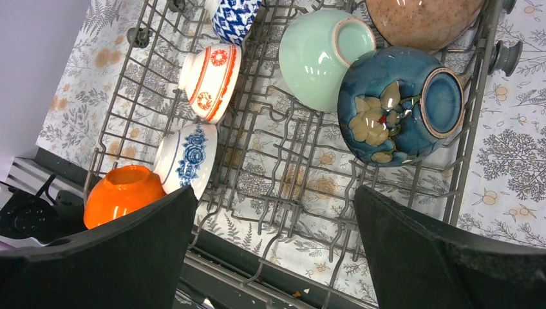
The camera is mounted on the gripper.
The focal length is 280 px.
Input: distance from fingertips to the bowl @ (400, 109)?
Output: 0.145 metres
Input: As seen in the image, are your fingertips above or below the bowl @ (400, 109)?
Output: below
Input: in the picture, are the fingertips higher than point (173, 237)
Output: yes
